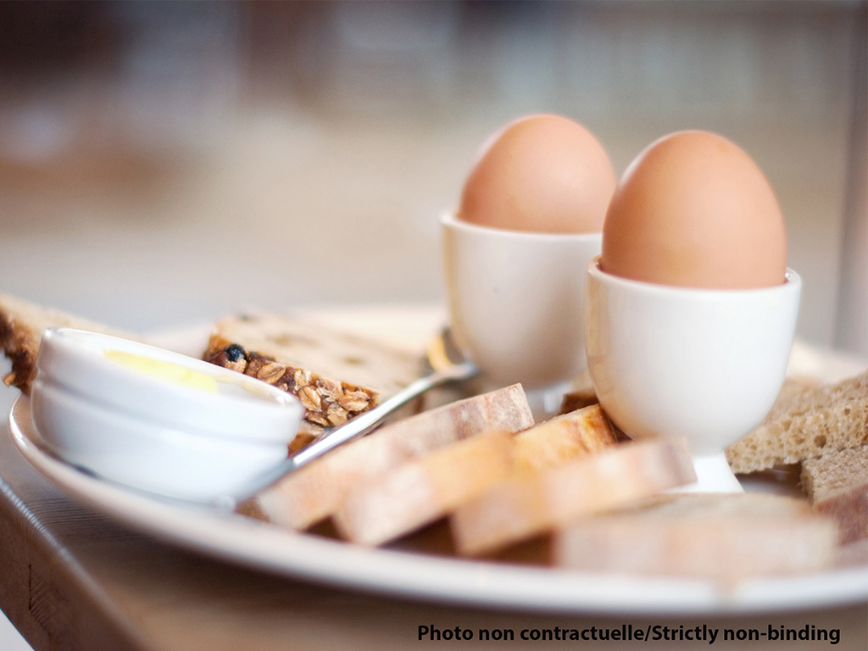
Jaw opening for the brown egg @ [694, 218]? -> 4.5 cm
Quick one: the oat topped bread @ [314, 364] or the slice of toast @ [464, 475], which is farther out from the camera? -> the oat topped bread
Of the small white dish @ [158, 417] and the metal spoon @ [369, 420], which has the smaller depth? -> the small white dish
